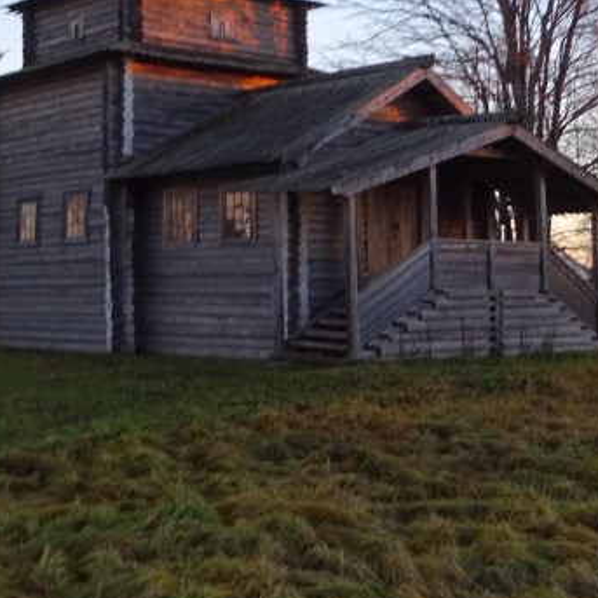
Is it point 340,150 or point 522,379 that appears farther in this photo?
point 340,150

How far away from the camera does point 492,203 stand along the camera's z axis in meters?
23.0

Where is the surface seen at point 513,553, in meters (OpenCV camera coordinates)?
(1.33, 1.57, 7.07)

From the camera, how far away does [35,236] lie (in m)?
25.2

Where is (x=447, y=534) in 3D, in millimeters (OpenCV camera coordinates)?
(992, 1562, 7596)

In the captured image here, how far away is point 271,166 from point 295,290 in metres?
2.20

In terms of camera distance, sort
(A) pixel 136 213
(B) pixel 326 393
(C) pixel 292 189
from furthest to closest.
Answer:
(A) pixel 136 213
(C) pixel 292 189
(B) pixel 326 393

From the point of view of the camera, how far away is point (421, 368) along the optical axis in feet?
55.1

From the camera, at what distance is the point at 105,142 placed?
74.8ft

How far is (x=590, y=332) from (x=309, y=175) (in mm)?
7370

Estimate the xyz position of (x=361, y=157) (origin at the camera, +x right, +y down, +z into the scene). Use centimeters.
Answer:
(106, -238, 1880)

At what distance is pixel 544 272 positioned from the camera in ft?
69.4

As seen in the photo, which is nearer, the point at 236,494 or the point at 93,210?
the point at 236,494

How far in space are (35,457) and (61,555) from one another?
3245 millimetres

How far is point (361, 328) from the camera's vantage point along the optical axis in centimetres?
1808

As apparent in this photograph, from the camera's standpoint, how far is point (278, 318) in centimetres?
1875

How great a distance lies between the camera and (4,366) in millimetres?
21170

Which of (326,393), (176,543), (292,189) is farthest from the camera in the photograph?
(292,189)

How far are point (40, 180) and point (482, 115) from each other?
10.3 metres

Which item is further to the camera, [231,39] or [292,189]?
[231,39]

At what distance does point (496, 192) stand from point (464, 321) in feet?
15.7

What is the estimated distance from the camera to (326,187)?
16795 mm

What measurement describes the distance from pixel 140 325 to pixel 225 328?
110 inches
